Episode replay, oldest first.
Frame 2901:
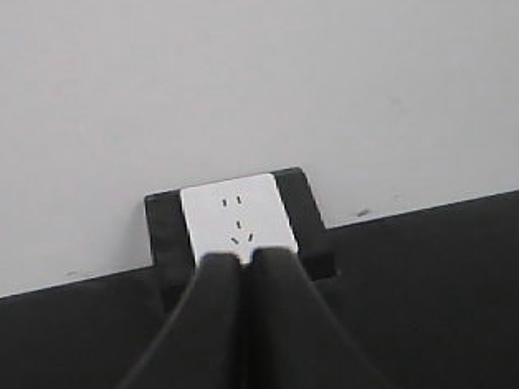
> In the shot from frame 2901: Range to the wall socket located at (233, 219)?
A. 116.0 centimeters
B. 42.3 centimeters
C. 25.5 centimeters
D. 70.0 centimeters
D
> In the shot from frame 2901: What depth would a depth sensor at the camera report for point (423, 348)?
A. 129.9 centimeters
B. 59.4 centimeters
B
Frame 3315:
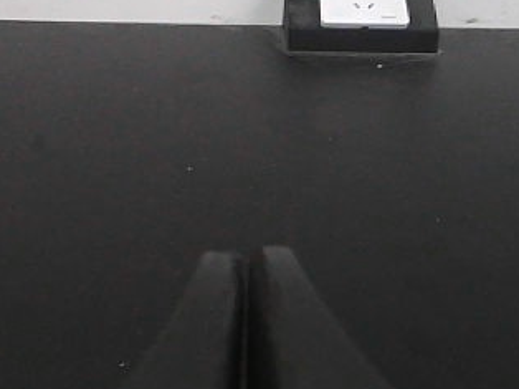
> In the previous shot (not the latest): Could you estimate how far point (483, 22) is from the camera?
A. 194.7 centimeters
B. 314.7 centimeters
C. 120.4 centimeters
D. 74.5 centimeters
D
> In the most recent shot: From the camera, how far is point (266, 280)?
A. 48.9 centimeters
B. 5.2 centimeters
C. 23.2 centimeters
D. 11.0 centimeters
D
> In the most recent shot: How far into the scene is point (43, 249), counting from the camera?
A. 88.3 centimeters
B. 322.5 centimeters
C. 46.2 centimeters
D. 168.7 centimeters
C
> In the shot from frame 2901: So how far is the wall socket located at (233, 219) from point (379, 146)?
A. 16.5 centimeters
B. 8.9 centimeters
A
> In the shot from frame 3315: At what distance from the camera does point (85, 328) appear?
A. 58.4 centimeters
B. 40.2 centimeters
B
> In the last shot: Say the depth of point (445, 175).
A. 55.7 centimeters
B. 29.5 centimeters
A
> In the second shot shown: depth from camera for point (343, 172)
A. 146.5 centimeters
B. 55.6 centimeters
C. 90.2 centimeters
B
